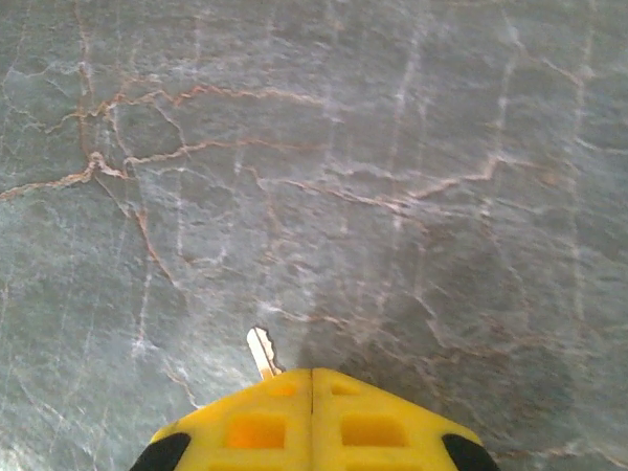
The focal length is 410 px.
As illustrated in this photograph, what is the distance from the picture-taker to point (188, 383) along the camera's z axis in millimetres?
105

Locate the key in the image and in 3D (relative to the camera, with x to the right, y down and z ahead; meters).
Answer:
[261,354], at (-0.013, 0.029, 0.100)

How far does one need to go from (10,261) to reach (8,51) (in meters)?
0.066

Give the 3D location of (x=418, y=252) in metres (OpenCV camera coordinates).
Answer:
(0.023, 0.004, 0.091)

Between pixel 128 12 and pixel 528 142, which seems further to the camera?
pixel 128 12

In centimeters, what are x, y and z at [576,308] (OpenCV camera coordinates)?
(5.3, 1.5, 8.1)

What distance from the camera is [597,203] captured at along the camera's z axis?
0.081 m

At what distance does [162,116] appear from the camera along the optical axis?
0.365ft

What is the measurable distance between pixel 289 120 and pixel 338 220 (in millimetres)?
28

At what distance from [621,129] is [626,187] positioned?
0.039 feet

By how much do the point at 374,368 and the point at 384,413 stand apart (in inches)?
0.83

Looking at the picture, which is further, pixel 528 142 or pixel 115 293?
pixel 115 293

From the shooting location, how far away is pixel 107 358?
0.113m

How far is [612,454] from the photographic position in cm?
7.8

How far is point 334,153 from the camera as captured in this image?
9.7 centimetres

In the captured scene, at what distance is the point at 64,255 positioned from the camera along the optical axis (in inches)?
4.67

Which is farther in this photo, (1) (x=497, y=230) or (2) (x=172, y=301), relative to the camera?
(2) (x=172, y=301)

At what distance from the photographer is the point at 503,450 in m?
0.084
